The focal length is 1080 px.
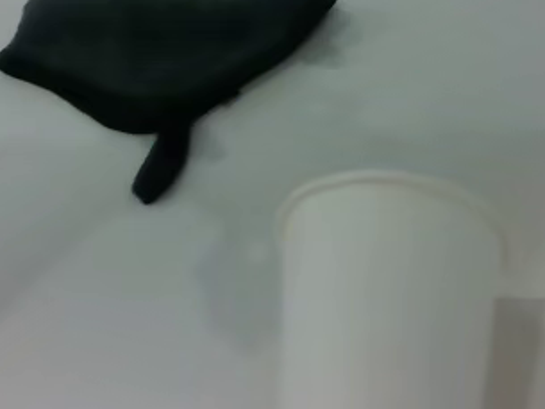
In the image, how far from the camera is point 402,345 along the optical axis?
0.299m

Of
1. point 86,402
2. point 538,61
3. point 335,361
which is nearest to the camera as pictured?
point 335,361

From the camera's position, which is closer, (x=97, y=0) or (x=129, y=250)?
(x=129, y=250)

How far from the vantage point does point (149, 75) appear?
18.77 inches

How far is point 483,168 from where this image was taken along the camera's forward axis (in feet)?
1.345

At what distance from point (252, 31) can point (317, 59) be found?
0.104 feet

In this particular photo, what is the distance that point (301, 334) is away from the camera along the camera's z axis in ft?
1.027

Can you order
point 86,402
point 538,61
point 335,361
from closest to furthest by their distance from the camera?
1. point 335,361
2. point 86,402
3. point 538,61

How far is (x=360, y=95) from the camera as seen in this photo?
450mm

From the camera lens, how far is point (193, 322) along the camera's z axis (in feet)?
1.289

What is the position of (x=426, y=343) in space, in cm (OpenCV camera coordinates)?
(4.3, 3.9, 30.1)

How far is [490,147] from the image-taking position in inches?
16.37

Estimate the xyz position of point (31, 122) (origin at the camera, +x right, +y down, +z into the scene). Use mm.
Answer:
(-107, -37, 485)

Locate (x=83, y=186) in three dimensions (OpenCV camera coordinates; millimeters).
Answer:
(-78, -8, 451)

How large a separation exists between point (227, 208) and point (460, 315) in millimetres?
138

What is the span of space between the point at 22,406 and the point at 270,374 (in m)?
0.088

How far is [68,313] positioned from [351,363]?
14.8 centimetres

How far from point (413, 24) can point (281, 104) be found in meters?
0.071

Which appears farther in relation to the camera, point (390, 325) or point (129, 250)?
point (129, 250)

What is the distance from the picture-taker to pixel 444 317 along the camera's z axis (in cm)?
30.7

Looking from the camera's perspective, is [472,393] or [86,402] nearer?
[472,393]

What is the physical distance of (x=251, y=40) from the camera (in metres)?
0.473

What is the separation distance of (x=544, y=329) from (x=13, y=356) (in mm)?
189
